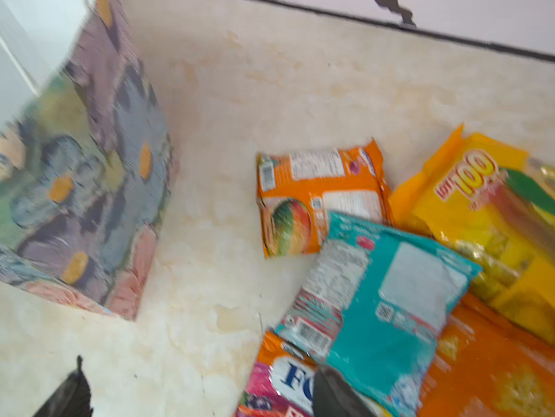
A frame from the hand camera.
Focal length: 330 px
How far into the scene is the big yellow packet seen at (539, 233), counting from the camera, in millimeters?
That's 361 mm.
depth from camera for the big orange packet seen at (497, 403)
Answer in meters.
0.330 m from the camera.
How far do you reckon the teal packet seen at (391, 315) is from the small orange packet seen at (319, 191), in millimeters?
The distance is about 139 mm.
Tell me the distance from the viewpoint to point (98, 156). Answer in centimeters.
Looks like 21.2 cm.
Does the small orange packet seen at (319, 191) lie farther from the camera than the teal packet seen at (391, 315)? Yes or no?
Yes
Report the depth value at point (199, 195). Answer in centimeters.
43.0 cm or so.
